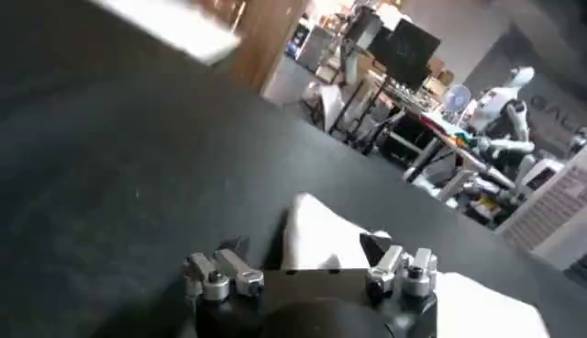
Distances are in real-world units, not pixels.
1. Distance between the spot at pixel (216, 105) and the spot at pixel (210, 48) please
Approximately 13.4 inches
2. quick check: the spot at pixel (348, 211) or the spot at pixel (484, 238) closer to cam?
The spot at pixel (348, 211)
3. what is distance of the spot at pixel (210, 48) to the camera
Approximately 27.9 inches
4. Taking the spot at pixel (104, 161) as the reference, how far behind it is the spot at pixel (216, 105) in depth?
Approximately 7.7 inches
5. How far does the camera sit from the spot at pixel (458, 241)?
Approximately 19.7 inches
